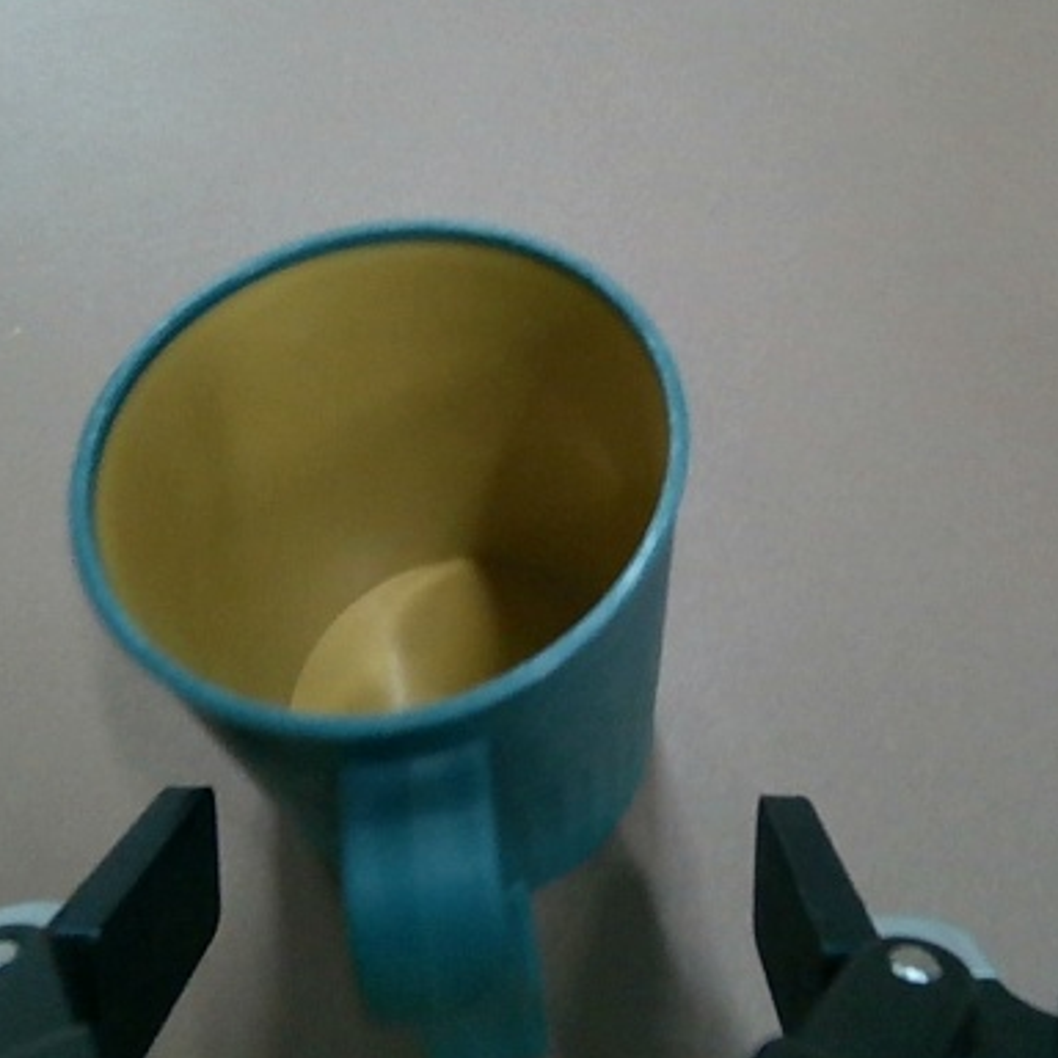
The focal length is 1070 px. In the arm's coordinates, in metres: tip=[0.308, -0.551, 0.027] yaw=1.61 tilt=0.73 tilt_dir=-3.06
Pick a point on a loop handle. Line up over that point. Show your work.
Loop handle: pixel (439, 924)
Where the gripper would land: (487, 864)
Error right in the picture ≈ 0.000 m
Error up in the picture ≈ -0.020 m
Picture right, in the arm's axes = (cos(yaw), sin(yaw)) = (cos(1.61), sin(1.61)) = (-0.039, 0.999)
Picture up, in the arm's axes = (-sin(yaw), cos(yaw)) = (-0.999, -0.039)
Move = error right × picture right + error up × picture up = 0.000 × (-0.039, 0.999) + (-0.020) × (-0.999, -0.039) = (0.020, 0.001) m
Target = tip + move = (0.308, -0.551) + (0.020, 0.001) = (0.328, -0.550) m
Length of the move = √(0.020² + 0.001²) = 0.02002 m
Lined up already (within 0.02 m)? 0.02002 ≥ 0.02, so no
